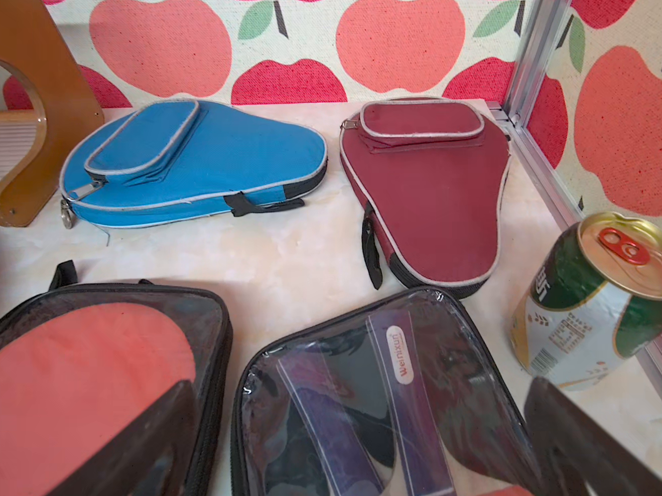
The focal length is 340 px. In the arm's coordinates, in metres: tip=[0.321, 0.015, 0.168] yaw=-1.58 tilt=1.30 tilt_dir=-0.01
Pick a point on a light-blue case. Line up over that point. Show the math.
Light-blue case: pixel (190, 166)
Where the gripper would land: (357, 495)
Error right in the picture ≈ -0.173 m
Error up in the picture ≈ 0.249 m
Picture right, in the arm's axes = (cos(yaw), sin(yaw)) = (cos(-1.58), sin(-1.58)) = (-0.009, -1.000)
Picture up, in the arm's axes = (-sin(yaw), cos(yaw)) = (1.000, -0.009)
Move = error right · picture right + error up · picture up = -0.173 · (-0.009, -1.000) + 0.249 · (1.000, -0.009) = (0.251, 0.171) m
Target = tip + move = (0.321, 0.015) + (0.251, 0.171) = (0.572, 0.186) m
Length of the move = √(0.251² + 0.171²) = 0.304 m
Lined up before moving (within 0.02 m)? 0.304 ≥ 0.02, so no
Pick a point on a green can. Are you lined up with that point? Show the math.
Green can: pixel (605, 302)
Where the gripper would land: (357, 495)
Error right in the picture ≈ 0.127 m
Error up in the picture ≈ 0.063 m
Picture right, in the arm's axes = (cos(yaw), sin(yaw)) = (cos(-1.58), sin(-1.58)) = (-0.009, -1.000)
Picture up, in the arm's axes = (-sin(yaw), cos(yaw)) = (1.000, -0.009)
Move = error right · picture right + error up · picture up = 0.127 · (-0.009, -1.000) + 0.063 · (1.000, -0.009) = (0.062, -0.128) m
Target = tip + move = (0.321, 0.015) + (0.062, -0.128) = (0.383, -0.113) m
Length of the move = √(0.062² + (-0.128)²) = 0.142 m
Lined up (within 0.02 m)? 0.142 ≥ 0.02, so no
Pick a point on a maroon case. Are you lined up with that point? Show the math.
Maroon case: pixel (431, 193)
Where the gripper would land: (357, 495)
Error right in the picture ≈ 0.072 m
Error up in the picture ≈ 0.217 m
Picture right, in the arm's axes = (cos(yaw), sin(yaw)) = (cos(-1.58), sin(-1.58)) = (-0.009, -1.000)
Picture up, in the arm's axes = (-sin(yaw), cos(yaw)) = (1.000, -0.009)
Move = error right · picture right + error up · picture up = 0.072 · (-0.009, -1.000) + 0.217 · (1.000, -0.009) = (0.216, -0.074) m
Target = tip + move = (0.321, 0.015) + (0.216, -0.074) = (0.537, -0.059) m
Length of the move = √(0.216² + (-0.074)²) = 0.228 m
Lined up (within 0.02 m)? 0.228 ≥ 0.02, so no
